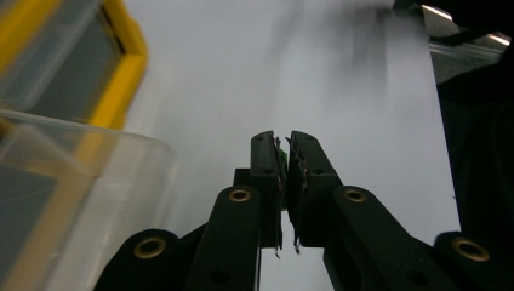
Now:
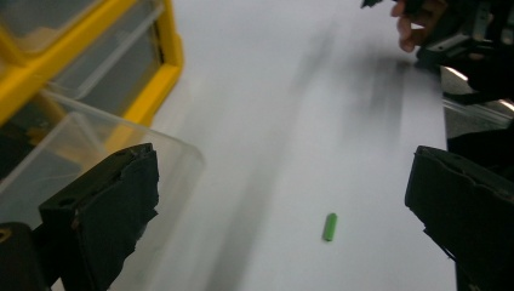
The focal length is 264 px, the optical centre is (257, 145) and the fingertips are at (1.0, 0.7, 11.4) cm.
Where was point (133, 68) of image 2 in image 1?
[91, 64]
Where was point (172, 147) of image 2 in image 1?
[147, 146]
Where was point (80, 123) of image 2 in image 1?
[35, 135]
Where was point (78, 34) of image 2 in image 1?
[5, 35]
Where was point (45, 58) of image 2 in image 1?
out of view
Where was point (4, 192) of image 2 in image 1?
out of view
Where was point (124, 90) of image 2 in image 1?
[85, 90]
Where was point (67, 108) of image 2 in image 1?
[13, 121]
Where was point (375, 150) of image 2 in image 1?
[363, 109]
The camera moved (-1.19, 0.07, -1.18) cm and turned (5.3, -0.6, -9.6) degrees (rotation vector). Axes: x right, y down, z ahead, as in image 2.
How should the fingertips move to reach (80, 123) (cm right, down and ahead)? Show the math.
In image 1: (35, 135)
Lens distortion: small
With the camera's turn undone = (35, 135) rotated by (-5.3, 0.6, 9.6) degrees = (44, 123)
Disparity in x = 44 - 80 = -36 px
Pixels from centre = 44 - 257 = -213 px
Depth = (focal length * move right - pixels from centre * move ahead) / disparity = (264 * (-1.19) - (-213) * (-1.18)) / (-36) = (-314.16 - 251.34) / (-36) = -565.5 / (-36) = 15.7 cm
Right of the camera = (x - centre x) * depth / focal length = (80 - 257) * 15.7 / 264 = -10.5 cm
Down from the camera = (y - centre y) * depth / focal length = (123 - 145) * 15.7 / 264 = -1.3 cm
Offset = (right, down, depth) - fingertips = (-10.5, -1.3, 15.7) - (1.0, 0.7, 11.4) = (-11.5, -2.0, 4.3) cm
Between the fingers? no
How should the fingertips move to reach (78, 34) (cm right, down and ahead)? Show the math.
In image 1: (5, 35)
Lens distortion: small
With the camera's turn undone = (5, 35) rotated by (-5.3, 0.6, 9.6) degrees = (39, 26)
Disparity in x = 39 - 78 = -39 px
Pixels from centre = 39 - 257 = -218 px
Depth = (focal length * move right - pixels from centre * move ahead) / disparity = (264 * (-1.19) - (-218) * (-1.18)) / (-39) = (-314.16 - 257.24) / (-39) = -571.4 / (-39) = 14.7 cm
Right of the camera = (x - centre x) * depth / focal length = (78 - 257) * 14.7 / 264 = -10.0 cm
Down from the camera = (y - centre y) * depth / focal length = (34 - 145) * 14.7 / 264 = -6.2 cm
Offset = (right, down, depth) - fingertips = (-10.0, -6.2, 14.7) - (1.0, 0.7, 11.4) = (-11.0, -6.9, 3.3) cm
Between the fingers? no
